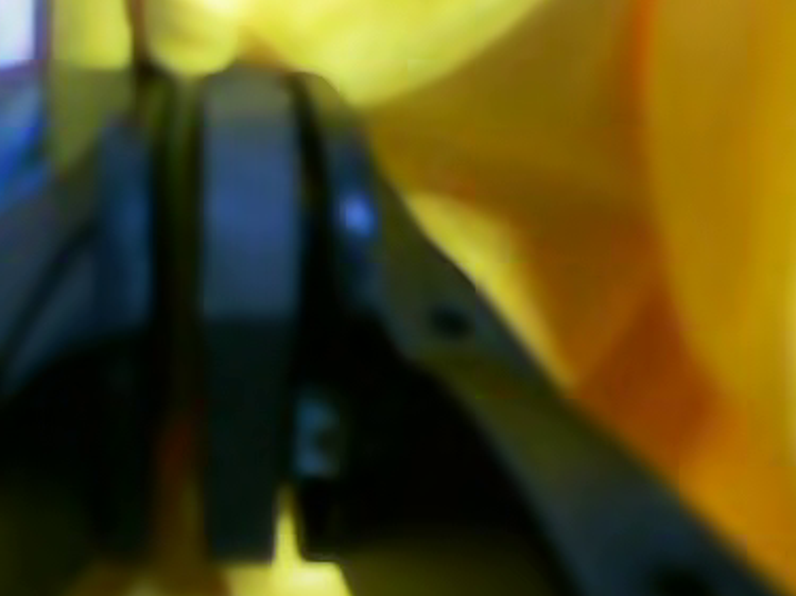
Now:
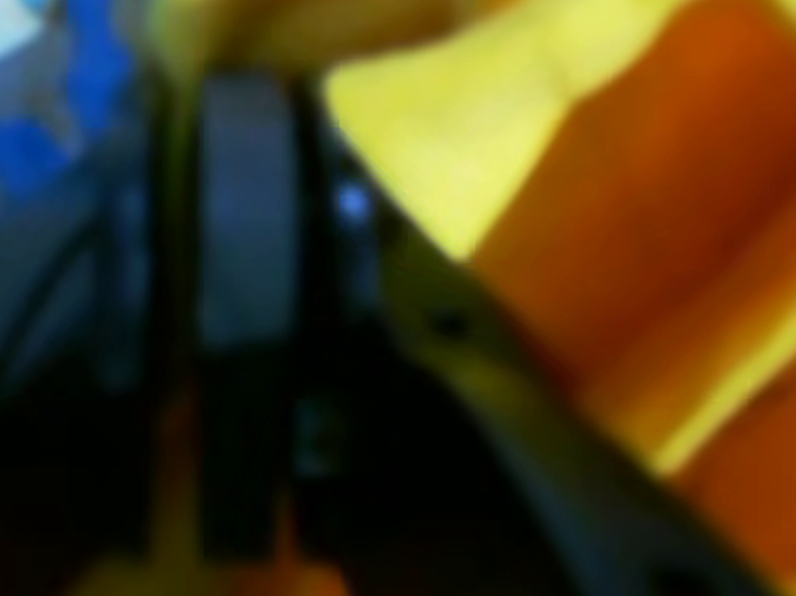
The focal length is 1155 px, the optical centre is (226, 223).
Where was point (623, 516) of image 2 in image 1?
on the gripper
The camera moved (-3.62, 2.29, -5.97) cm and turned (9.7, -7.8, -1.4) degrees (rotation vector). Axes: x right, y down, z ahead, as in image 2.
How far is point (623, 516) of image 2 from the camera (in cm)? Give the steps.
Match in image 1: it moves with the camera, so can't triangulate
Depth ≈ 6.9 cm
